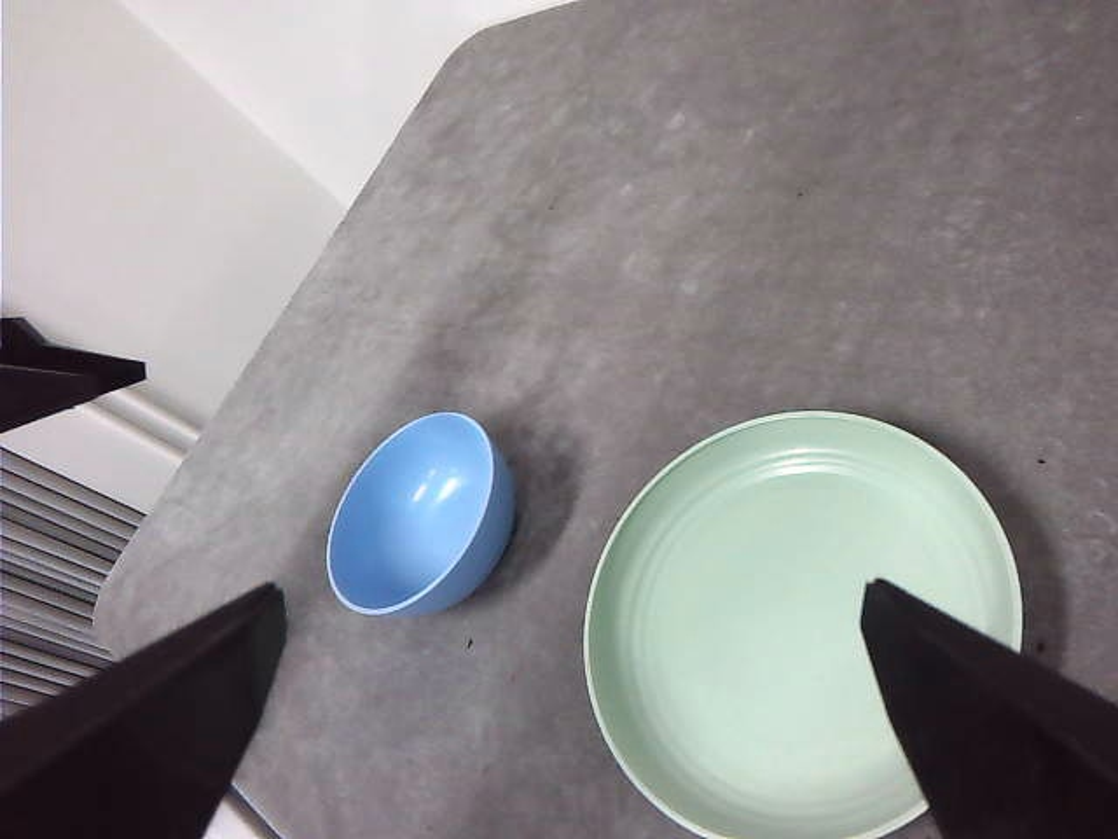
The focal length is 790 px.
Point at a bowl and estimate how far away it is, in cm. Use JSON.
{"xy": [421, 511], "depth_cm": 54.0}
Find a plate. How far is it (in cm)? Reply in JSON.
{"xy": [804, 619], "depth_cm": 36.7}
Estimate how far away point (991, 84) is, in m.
0.468
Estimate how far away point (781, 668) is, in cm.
36.1
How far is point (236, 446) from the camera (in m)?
0.764
